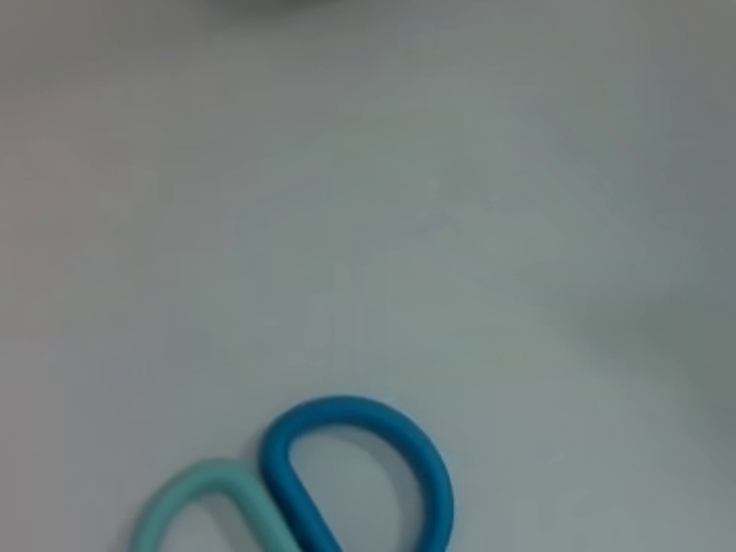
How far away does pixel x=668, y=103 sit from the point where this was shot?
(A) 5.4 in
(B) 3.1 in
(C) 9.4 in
C
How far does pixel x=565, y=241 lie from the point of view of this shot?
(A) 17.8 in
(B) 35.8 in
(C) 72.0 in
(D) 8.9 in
D
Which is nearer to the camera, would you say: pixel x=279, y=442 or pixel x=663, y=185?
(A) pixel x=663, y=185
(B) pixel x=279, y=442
B
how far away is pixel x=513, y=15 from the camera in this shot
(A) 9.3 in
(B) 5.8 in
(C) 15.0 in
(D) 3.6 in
A
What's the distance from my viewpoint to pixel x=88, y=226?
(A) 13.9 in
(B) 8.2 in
B
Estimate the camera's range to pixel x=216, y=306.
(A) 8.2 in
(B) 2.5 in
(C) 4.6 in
A
